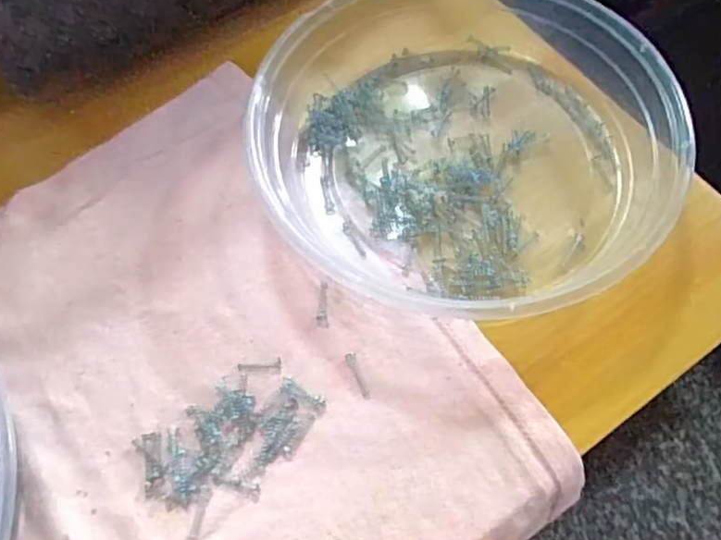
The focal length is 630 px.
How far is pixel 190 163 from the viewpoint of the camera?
338 mm

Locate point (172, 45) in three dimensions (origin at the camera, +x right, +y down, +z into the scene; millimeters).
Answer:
(-108, -130, 372)

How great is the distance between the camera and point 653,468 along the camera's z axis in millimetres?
759

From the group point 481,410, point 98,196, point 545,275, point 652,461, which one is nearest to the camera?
point 481,410

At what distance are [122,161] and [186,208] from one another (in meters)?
0.05

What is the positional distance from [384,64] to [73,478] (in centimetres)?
25.9

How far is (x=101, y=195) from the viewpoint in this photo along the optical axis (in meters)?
0.33

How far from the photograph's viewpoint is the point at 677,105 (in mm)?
289

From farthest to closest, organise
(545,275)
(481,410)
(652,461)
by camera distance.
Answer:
(652,461) > (545,275) > (481,410)

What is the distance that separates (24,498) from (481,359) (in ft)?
0.65

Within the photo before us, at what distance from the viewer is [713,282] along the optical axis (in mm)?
289

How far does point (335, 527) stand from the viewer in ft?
0.82

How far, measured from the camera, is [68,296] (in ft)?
1.00

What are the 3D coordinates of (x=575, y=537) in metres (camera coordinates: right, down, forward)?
(0.256, 0.318, 0.729)

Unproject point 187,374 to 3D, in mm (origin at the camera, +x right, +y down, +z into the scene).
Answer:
(-76, 46, 283)

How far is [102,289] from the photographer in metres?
0.30

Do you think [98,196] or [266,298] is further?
[98,196]

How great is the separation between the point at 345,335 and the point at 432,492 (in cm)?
7.8

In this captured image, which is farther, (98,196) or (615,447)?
(615,447)

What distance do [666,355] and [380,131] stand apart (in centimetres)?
18.1

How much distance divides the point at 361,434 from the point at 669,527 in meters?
0.64

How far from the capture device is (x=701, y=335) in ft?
0.91
